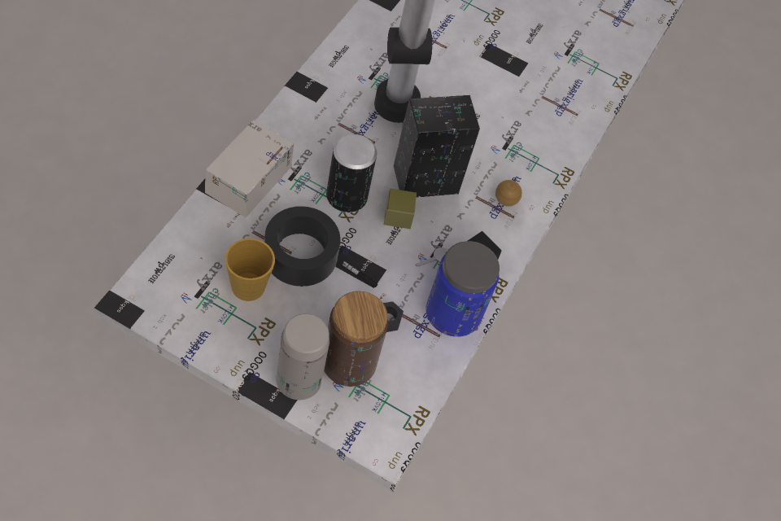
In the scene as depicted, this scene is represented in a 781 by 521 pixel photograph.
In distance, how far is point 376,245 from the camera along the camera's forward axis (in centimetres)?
175.5

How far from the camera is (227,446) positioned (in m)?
2.266

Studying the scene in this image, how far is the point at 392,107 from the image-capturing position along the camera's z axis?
186.2 cm

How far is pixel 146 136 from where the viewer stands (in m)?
2.645

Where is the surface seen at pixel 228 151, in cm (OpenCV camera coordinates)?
(-24.9, -16.6, 173.4)

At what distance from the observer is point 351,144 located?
1.698 m

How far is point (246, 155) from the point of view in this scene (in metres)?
1.735

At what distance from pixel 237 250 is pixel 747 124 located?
1.759 metres

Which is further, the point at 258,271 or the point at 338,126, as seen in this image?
the point at 338,126

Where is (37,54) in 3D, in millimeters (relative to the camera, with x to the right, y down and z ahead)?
(-853, -497, 2730)

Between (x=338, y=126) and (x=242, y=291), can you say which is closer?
(x=242, y=291)

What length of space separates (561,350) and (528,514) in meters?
0.392

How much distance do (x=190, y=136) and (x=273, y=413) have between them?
48.49 inches

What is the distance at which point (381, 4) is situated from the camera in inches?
80.01

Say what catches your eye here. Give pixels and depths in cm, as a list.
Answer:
- key (435, 257): 175.4 cm
- plug (361, 275): 171.1 cm

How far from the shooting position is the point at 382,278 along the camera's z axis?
1.725 m

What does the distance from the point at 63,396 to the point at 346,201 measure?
86.8 centimetres
